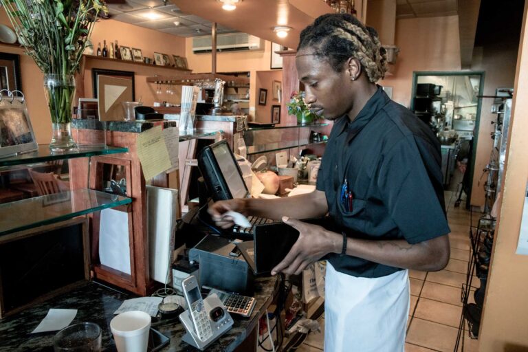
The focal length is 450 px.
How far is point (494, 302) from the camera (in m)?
1.788
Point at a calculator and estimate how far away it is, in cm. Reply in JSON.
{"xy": [236, 302], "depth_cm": 136.9}
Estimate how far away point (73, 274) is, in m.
1.463
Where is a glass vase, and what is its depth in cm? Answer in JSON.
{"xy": [60, 110], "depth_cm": 127.0}
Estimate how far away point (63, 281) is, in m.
1.432
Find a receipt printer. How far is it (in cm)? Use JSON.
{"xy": [222, 265], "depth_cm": 144.4}
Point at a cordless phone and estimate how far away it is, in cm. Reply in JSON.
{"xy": [196, 308], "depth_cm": 121.2}
